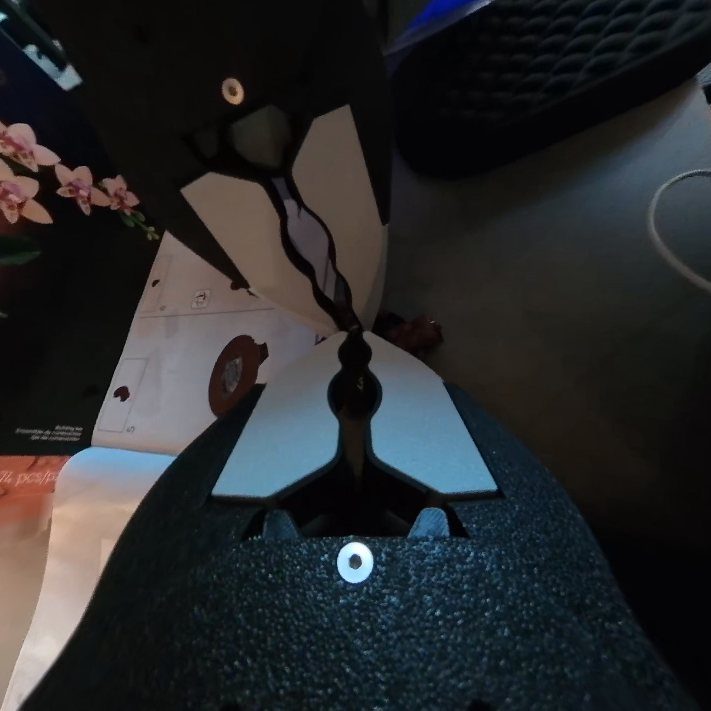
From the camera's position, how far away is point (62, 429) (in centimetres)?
20.0

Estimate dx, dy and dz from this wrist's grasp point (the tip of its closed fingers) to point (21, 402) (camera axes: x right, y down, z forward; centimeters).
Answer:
(-20.4, 3.7, 3.7)

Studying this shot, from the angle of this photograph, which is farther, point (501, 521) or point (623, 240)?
point (623, 240)

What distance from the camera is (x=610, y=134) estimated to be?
17.0cm

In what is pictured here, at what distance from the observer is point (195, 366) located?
0.691 feet

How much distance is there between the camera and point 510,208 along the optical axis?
0.175 meters

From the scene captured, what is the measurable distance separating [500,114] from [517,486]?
0.682 ft

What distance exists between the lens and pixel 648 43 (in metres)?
0.158

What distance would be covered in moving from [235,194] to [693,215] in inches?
8.26

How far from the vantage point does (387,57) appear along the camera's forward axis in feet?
0.829

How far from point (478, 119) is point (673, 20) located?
0.341 feet

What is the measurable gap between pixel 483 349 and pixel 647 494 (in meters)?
0.085

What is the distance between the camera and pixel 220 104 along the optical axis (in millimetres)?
89

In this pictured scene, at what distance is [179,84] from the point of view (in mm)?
85

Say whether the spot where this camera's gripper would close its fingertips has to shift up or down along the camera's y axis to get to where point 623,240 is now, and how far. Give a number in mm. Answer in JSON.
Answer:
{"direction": "up", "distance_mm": 49}

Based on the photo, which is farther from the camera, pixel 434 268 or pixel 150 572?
pixel 434 268

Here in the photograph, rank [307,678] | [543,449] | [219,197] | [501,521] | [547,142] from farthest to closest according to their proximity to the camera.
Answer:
[547,142] → [543,449] → [219,197] → [501,521] → [307,678]

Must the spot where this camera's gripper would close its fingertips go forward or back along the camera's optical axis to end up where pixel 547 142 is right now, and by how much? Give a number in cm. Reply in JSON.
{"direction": "forward", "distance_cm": 3.3}

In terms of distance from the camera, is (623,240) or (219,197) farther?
(623,240)

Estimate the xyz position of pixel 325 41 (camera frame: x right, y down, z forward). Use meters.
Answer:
(-0.009, -0.093, 0.088)

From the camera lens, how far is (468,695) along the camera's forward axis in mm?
37

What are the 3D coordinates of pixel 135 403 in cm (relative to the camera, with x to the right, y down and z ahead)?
(-15.9, 3.5, 21.5)

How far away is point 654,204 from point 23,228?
35.6 centimetres

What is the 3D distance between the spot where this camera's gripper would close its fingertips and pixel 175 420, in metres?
0.143

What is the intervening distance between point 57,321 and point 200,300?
8.7 centimetres

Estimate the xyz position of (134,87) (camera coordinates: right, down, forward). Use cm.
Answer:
(-6.2, -7.5, 8.4)

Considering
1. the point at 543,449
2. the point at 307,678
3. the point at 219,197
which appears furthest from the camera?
the point at 543,449
